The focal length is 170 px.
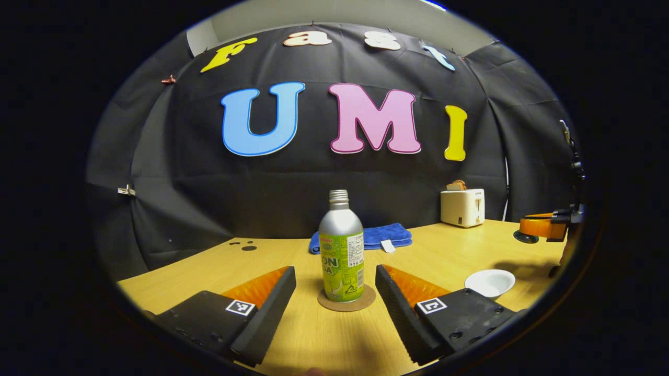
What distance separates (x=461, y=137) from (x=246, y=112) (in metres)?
0.865

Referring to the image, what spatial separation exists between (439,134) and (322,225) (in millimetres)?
636

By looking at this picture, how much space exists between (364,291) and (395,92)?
26.35 inches

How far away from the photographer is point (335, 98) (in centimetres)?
46.4

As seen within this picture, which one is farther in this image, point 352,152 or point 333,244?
point 352,152

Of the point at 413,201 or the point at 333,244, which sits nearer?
the point at 333,244

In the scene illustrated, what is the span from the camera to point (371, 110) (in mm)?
473

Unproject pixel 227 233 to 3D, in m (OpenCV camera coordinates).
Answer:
(-0.397, 0.180, 0.516)

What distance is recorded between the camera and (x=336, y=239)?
18.1cm

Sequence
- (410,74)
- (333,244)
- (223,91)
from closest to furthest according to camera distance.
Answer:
(333,244), (223,91), (410,74)

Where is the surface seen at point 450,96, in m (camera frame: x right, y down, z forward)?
(0.548, -0.499, 0.513)

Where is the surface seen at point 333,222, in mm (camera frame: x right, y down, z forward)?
(0, 41, 188)

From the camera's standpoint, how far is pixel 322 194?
0.521 metres

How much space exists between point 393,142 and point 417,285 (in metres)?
0.502

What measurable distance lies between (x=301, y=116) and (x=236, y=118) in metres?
0.215

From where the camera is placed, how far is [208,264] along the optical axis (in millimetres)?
298

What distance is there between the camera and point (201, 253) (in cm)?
35.8

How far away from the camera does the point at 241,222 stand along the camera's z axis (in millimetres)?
507

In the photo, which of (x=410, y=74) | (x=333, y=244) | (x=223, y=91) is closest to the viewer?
(x=333, y=244)

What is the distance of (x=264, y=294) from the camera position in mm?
86

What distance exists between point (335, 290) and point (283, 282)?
0.119 metres

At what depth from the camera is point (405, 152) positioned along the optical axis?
519mm
